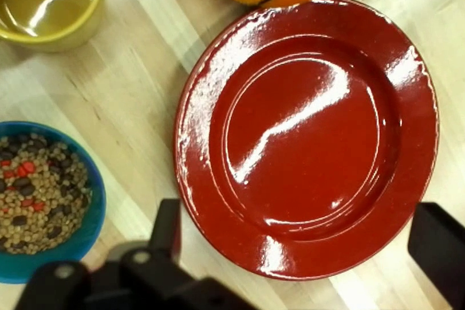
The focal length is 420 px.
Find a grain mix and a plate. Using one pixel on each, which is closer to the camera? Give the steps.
Grain mix: pixel (24, 197), depth ≈ 32.7 cm
Plate: pixel (307, 134), depth ≈ 39.3 cm
Depths: 32.7 < 39.3
Closer to the camera: grain mix
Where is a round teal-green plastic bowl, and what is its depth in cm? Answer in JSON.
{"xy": [2, 267], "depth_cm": 31.0}
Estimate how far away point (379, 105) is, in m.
0.400
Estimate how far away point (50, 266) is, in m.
0.105
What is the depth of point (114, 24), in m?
0.346
